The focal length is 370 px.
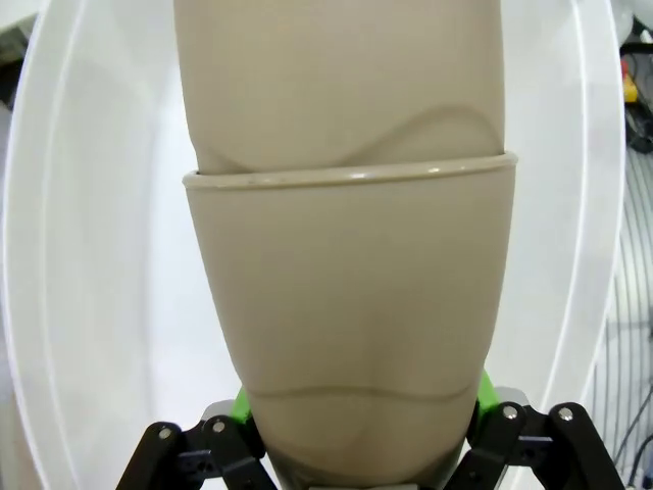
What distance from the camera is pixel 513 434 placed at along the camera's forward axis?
0.081 m

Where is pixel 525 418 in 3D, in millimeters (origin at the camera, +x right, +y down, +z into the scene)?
(56, 47, 87)

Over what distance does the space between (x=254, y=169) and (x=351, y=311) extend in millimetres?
30

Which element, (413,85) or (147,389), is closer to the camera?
(413,85)

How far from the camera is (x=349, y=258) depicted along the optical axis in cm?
6.2

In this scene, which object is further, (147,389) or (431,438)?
(147,389)

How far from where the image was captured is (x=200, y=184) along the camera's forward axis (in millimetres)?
64

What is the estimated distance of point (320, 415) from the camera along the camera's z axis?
0.258ft

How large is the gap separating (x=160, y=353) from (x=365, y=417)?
0.972 ft

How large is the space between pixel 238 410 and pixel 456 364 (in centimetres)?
6.7

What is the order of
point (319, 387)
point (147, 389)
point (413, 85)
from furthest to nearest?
point (147, 389), point (319, 387), point (413, 85)

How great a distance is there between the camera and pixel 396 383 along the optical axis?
0.243 ft

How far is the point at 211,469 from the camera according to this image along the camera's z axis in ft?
0.294

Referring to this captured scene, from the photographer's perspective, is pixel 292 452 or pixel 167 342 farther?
pixel 167 342

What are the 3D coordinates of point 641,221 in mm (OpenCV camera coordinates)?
(599, -58, 522)

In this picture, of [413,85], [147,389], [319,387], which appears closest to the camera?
[413,85]

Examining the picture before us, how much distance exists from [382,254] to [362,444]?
0.051 metres

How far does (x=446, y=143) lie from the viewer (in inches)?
2.31

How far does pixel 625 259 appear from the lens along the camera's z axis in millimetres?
499

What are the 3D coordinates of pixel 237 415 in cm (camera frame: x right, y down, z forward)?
(-2.7, 4.9, 10.1)

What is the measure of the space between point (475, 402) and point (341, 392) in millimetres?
54

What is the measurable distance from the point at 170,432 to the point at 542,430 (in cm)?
10.4

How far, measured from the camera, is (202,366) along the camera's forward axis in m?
0.317
